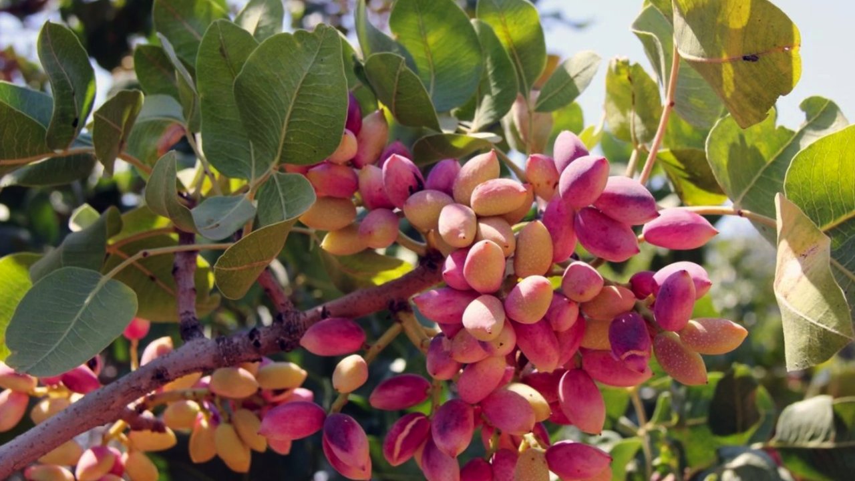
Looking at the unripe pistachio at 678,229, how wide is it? approximately 0.5in
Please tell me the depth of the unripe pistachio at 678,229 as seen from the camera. approximately 15.8in
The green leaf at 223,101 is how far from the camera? approximately 17.0in
